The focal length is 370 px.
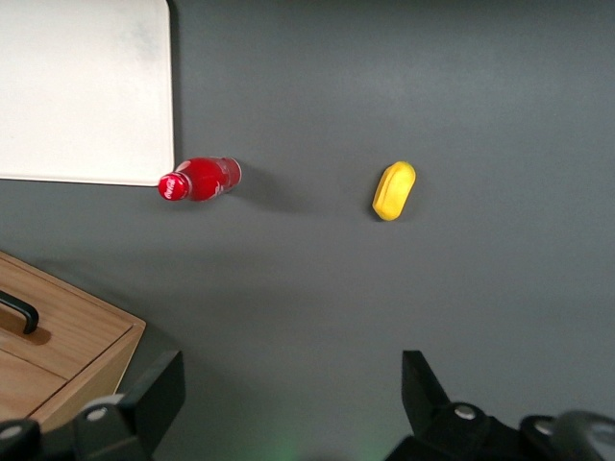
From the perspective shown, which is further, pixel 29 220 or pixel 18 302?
pixel 29 220

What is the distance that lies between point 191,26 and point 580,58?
0.527 meters

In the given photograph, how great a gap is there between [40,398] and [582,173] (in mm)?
748

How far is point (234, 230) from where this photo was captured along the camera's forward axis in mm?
557

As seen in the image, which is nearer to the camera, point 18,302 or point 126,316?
point 18,302

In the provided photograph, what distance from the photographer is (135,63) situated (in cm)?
50.6

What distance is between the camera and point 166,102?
516 millimetres

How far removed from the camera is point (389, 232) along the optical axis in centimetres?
55.2

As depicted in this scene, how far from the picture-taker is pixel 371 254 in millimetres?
560

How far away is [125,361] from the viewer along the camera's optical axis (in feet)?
1.880

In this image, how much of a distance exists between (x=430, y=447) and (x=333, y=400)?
0.592 metres

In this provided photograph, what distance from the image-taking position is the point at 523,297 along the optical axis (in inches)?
22.47

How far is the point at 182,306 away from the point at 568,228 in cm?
60.1

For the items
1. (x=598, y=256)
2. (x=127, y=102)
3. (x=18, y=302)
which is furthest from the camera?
(x=598, y=256)

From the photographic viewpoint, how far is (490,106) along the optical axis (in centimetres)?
51.0

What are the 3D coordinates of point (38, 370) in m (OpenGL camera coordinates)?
(-0.318, -0.163, -0.427)

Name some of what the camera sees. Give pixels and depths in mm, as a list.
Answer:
- coke bottle (199, 179): 400 mm
- tray (85, 93): 516 mm

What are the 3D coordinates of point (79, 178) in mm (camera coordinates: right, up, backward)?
(-343, 78, -542)
